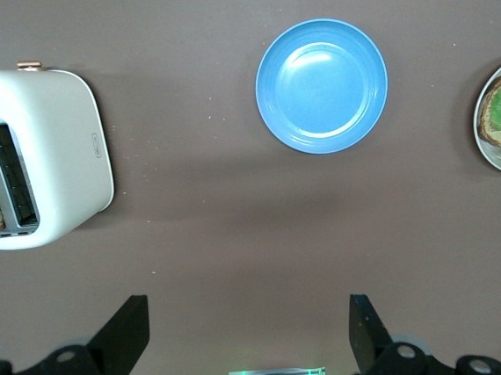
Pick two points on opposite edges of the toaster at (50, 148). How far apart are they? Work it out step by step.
Real span ≈ 23.4 cm
Edges: (50, 69), (50, 241)
Span in pixels = 241 - 69 = 172 px
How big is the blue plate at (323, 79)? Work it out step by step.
Real span ≈ 19.8 cm
Edges: (321, 19), (321, 153)
Span in pixels = 153 - 19 = 134 px
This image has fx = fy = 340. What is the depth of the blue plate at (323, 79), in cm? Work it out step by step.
Depth = focal length · real span / span in pixels = 340 · 19.8 / 134 = 50.2 cm
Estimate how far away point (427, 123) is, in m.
0.547
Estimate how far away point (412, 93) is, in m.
0.535
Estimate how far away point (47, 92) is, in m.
0.428
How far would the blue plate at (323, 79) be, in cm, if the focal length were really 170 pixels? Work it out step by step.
Depth = focal length · real span / span in pixels = 170 · 19.8 / 134 = 25.1 cm
